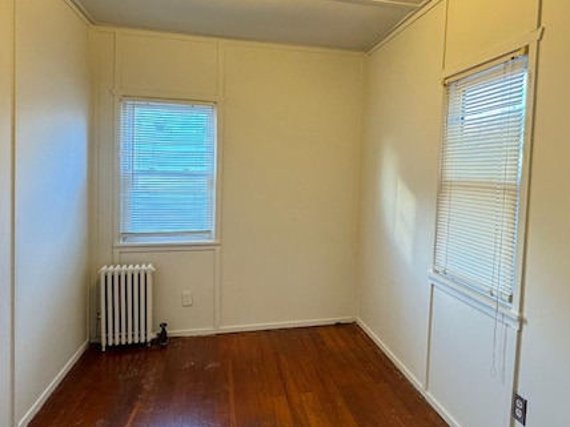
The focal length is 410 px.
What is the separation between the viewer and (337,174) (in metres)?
3.92

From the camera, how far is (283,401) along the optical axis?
274 cm

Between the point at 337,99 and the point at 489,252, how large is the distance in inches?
90.7

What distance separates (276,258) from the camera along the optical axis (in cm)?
393

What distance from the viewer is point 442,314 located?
2495 mm

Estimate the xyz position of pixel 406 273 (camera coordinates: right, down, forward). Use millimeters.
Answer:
(935, 454, 3020)

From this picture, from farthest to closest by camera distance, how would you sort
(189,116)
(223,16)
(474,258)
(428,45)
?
(189,116)
(223,16)
(428,45)
(474,258)

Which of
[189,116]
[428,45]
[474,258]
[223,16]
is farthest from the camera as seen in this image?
[189,116]

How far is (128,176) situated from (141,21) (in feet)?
4.12

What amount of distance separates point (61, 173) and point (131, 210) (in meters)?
0.80

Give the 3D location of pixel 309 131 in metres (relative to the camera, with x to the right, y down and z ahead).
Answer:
(0.25, -0.78, 3.84)

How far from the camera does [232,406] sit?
2.71m

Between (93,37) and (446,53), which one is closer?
(446,53)

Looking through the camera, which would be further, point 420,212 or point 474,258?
point 420,212

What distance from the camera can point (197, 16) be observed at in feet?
10.4

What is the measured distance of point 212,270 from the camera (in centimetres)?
385

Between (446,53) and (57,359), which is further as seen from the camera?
(57,359)

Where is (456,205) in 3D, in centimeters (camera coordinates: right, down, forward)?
(104, -5, 235)

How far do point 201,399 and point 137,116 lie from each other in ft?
7.60

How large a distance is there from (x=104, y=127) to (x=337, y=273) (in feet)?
7.97

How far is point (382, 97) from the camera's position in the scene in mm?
3432

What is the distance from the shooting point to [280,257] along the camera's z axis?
3.93m

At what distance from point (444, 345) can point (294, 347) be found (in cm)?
143
